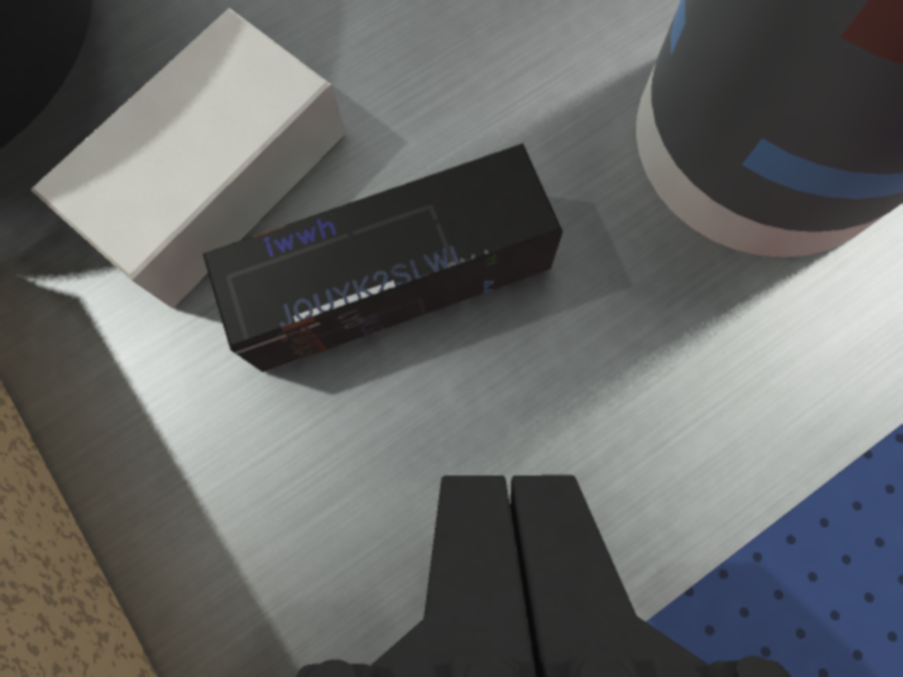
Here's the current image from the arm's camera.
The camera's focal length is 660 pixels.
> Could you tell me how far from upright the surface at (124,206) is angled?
roughly 90 deg
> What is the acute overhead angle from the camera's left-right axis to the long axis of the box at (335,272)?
roughly 20 deg
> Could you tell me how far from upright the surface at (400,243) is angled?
roughly 90 deg
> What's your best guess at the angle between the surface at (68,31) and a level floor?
roughly 81 deg
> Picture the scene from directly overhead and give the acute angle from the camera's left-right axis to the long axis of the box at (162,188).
roughly 50 deg
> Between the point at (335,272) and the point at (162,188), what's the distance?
roughly 2 in
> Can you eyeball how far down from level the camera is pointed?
roughly 75 deg
